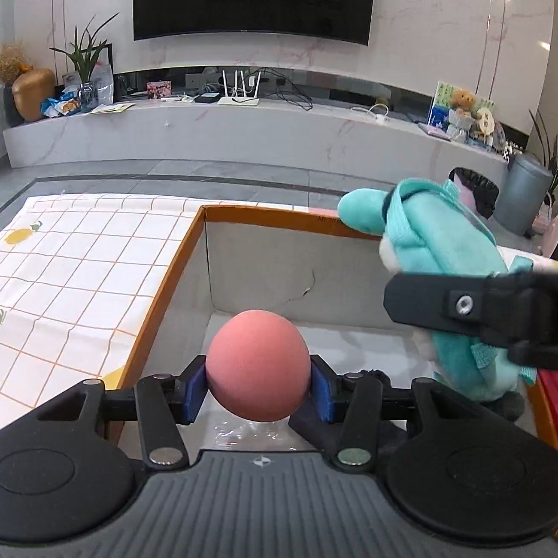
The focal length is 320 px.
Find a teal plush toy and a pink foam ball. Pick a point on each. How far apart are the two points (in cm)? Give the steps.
Teal plush toy: at (430, 233), depth: about 10.9 cm
Pink foam ball: at (258, 357), depth: about 12.1 cm
Difference in the image plane: about 8.1 cm
Depth difference = 12.1 - 10.9 = 1.2 cm
Straight-line distance = sqrt(difference in the image plane^2 + depth difference^2) = sqrt(8.1^2 + 1.2^2) = 8.2 cm
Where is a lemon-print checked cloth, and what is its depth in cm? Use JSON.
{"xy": [48, 310], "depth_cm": 28.4}
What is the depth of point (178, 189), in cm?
133.3
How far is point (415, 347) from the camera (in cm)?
27.3
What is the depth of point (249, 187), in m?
1.361
